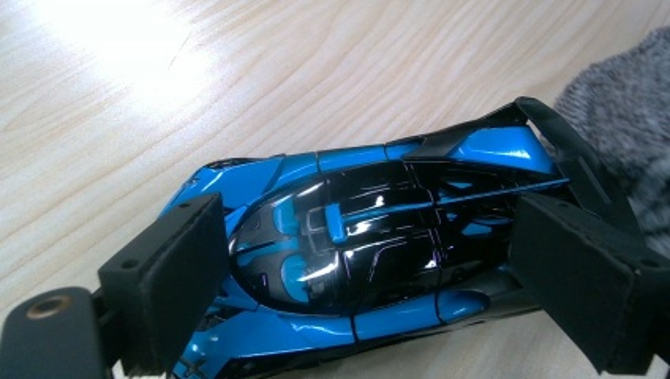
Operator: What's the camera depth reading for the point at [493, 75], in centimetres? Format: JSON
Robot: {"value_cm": 17.5}
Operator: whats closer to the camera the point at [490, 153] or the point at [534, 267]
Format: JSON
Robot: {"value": "point at [534, 267]"}
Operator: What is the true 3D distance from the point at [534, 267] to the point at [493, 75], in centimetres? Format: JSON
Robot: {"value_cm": 12.8}
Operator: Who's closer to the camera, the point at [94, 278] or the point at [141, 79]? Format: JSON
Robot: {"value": "point at [94, 278]"}
